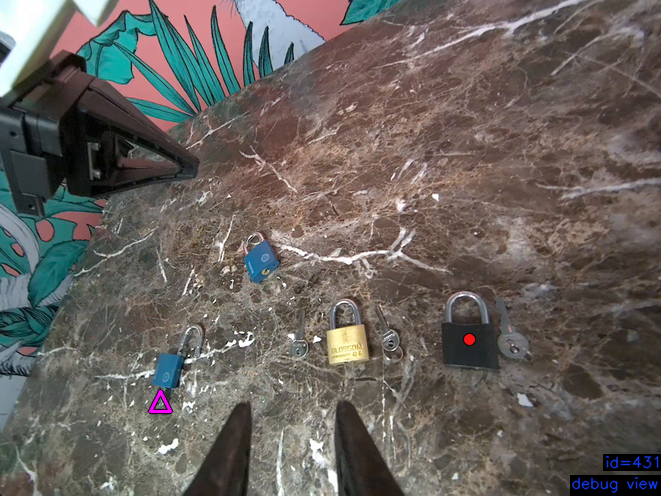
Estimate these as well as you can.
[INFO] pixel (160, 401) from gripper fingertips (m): 0.297
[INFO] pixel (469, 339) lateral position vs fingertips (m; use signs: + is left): -0.124
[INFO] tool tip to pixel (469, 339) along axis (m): 0.083
